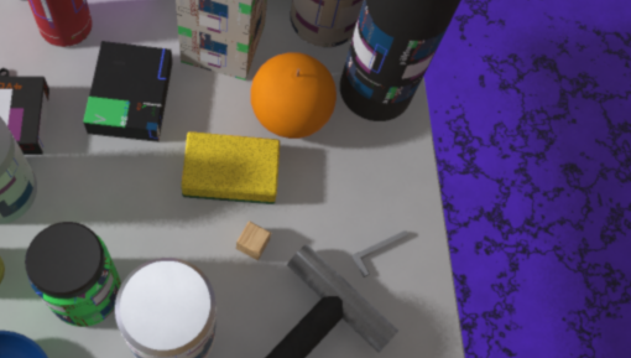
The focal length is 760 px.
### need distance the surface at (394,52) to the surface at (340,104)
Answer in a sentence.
The surface at (340,104) lies at a distance from the surface at (394,52) of about 13.2 cm.

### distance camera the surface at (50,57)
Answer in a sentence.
The surface at (50,57) lies at roughly 74.8 cm from the camera.

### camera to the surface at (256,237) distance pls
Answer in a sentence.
The estimated depth of the surface at (256,237) from the camera is 68.0 cm.

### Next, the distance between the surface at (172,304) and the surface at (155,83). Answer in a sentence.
From the surface at (172,304) to the surface at (155,83) it is 24.8 cm.

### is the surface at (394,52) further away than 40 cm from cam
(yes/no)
yes

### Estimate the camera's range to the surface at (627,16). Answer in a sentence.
The surface at (627,16) sits 175.2 cm from the camera.

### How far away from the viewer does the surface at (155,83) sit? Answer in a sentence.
The camera's distance to the surface at (155,83) comes out to 72.1 cm.

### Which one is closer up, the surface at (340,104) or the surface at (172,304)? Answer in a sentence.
Comparing the surface at (340,104) and the surface at (172,304), the smaller distance from the camera belongs to the surface at (172,304).

